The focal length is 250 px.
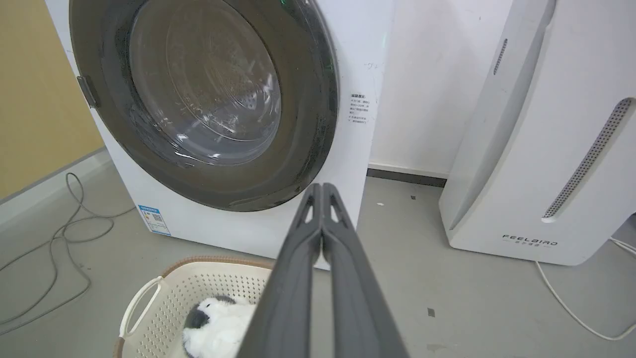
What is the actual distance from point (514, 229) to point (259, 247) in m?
0.682

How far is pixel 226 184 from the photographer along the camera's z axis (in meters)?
0.498

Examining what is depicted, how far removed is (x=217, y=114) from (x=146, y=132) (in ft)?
0.497

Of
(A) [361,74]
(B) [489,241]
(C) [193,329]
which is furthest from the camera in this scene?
(B) [489,241]

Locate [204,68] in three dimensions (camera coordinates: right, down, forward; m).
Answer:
(-0.207, -0.199, 0.441)

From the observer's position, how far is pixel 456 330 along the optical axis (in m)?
0.555

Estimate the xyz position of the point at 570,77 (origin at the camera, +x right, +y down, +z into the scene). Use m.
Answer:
(0.455, -0.181, 0.417)

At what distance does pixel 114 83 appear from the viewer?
1.440 feet

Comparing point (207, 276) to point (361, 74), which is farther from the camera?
point (207, 276)

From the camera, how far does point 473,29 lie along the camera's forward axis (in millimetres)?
701

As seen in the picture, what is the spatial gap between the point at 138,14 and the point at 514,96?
714 millimetres

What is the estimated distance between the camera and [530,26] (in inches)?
17.52

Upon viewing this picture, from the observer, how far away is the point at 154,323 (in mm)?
456

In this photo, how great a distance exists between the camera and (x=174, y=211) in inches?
25.14

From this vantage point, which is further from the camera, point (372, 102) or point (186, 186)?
point (186, 186)

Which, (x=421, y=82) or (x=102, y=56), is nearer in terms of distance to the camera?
(x=102, y=56)

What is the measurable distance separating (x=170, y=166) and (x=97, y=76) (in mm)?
203

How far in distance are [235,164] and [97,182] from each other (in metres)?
0.892

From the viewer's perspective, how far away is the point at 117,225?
787 mm

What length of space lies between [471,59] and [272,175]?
0.723m

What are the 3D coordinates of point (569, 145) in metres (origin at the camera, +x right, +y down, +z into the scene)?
(0.513, -0.066, 0.478)

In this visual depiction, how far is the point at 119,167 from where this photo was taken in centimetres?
59.1

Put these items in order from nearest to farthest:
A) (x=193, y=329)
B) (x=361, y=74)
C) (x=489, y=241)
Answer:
(x=361, y=74)
(x=193, y=329)
(x=489, y=241)
